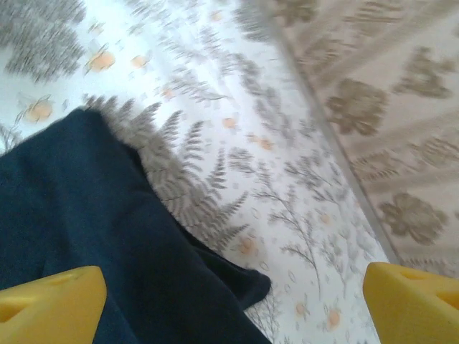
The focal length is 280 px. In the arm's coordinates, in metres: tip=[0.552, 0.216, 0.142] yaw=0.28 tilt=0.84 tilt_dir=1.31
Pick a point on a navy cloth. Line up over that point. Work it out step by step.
Navy cloth: pixel (80, 206)
Going straight down, the gripper lands at: (181, 268)
Offset right in the image ≈ -0.047 m
Offset up in the image ≈ 0.031 m
Image right, in the arm's axes = (cos(yaw), sin(yaw)) = (cos(0.28), sin(0.28)) = (0.961, 0.276)
Image up, in the arm's axes = (-sin(yaw), cos(yaw)) = (-0.276, 0.961)
Move = offset right × image right + offset up × image up = -0.047 × (0.961, 0.276) + 0.031 × (-0.276, 0.961) = (-0.054, 0.017) m
Target = tip + move = (0.552, 0.216) + (-0.054, 0.017) = (0.498, 0.233) m
Length of the move = √((-0.054)² + 0.017²) = 0.057 m
Already lined up (within 0.02 m)? 0.057 ≥ 0.02, so no
